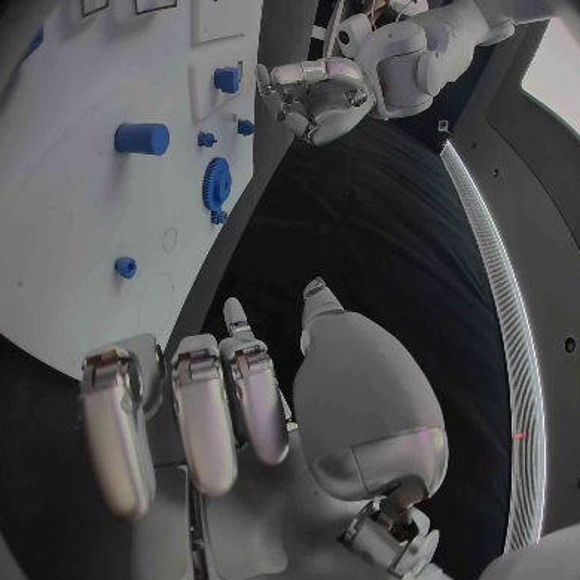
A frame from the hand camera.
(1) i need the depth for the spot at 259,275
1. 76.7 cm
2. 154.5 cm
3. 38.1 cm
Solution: 1
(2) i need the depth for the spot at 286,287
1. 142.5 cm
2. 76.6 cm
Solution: 2
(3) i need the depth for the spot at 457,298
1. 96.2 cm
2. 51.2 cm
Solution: 1
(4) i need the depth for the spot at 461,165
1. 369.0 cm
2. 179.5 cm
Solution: 2
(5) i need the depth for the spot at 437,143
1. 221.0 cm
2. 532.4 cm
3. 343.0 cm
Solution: 1
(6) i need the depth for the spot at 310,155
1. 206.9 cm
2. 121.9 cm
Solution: 2
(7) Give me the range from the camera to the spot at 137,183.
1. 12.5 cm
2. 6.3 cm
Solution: 1
